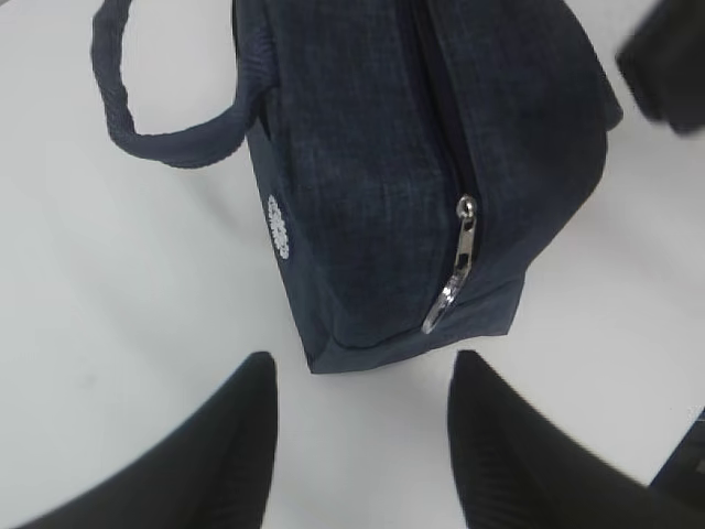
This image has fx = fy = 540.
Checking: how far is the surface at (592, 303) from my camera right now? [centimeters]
34.0 cm
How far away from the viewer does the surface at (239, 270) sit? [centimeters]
35.4 cm
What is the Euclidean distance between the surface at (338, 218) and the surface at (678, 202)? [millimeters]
295 mm
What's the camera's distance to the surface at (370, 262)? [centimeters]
18.3 cm
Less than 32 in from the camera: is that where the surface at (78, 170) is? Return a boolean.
True
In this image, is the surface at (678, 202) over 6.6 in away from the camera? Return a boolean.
True
